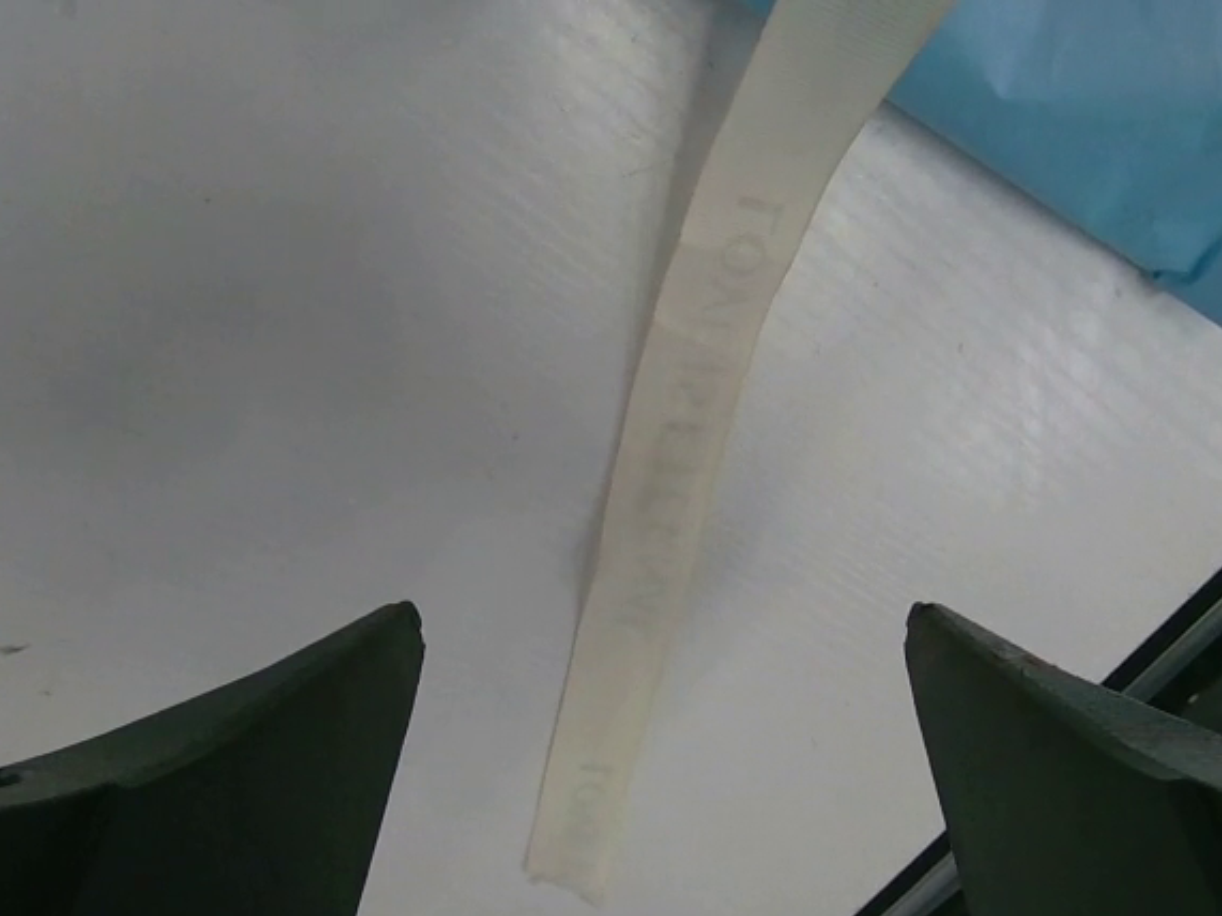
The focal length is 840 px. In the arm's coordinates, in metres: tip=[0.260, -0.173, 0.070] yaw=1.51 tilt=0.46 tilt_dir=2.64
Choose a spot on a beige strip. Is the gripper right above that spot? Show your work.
Beige strip: at (829, 54)
Spot straight below the gripper: (619, 502)
Error right in the image ~ 0.037 m
Error up in the image ~ 0.091 m
Image right, in the arm's axes = (cos(yaw), sin(yaw)) = (cos(1.51), sin(1.51)) = (0.061, 0.998)
Image up, in the arm's axes = (-sin(yaw), cos(yaw)) = (-0.998, 0.061)
Move = error right * image right + error up * image up = 0.037 * (0.061, 0.998) + 0.091 * (-0.998, 0.061) = (-0.089, 0.042) m
Target = tip + move = (0.260, -0.173) + (-0.089, 0.042) = (0.171, -0.131) m
Distance to move = sqrt((-0.089)**2 + 0.042**2) = 0.098 m
Lined up (within 0.02 m)? 0.098 >= 0.02, so no
